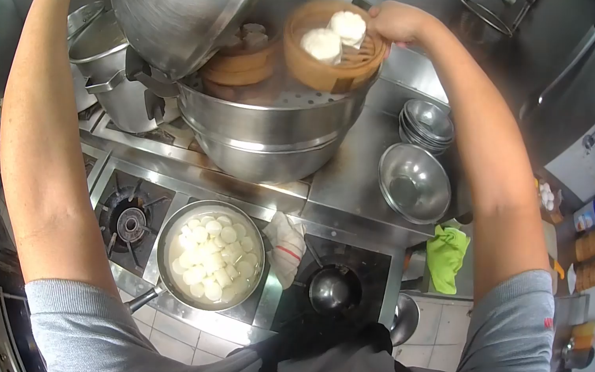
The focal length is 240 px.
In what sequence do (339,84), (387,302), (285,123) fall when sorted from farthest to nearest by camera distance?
(387,302) > (285,123) > (339,84)

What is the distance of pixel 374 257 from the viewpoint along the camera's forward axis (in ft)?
2.287

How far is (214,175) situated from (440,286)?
29.44 inches

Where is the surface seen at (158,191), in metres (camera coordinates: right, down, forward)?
(-0.459, 0.018, 0.708)

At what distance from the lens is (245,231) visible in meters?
0.643

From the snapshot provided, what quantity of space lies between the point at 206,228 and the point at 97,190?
51.0cm

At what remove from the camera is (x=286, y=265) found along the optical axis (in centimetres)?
62.4

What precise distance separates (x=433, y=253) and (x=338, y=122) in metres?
0.440

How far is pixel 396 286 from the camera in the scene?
2.151 feet

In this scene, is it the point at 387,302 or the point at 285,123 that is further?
the point at 387,302

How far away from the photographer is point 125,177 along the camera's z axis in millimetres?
707

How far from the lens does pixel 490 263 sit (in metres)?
0.162

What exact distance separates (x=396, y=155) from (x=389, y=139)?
16.8cm

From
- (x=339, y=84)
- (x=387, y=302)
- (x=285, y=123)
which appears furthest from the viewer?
(x=387, y=302)

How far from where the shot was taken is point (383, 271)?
67.7cm

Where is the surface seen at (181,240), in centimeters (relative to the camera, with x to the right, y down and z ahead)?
(-32.0, 15.1, 60.7)

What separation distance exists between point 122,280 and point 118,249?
108 millimetres

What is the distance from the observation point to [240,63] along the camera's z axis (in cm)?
34.6

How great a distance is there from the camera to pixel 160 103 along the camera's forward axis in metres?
0.386

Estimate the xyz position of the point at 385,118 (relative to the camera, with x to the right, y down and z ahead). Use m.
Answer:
(0.288, -0.219, 0.738)

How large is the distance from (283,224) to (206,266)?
0.246 m
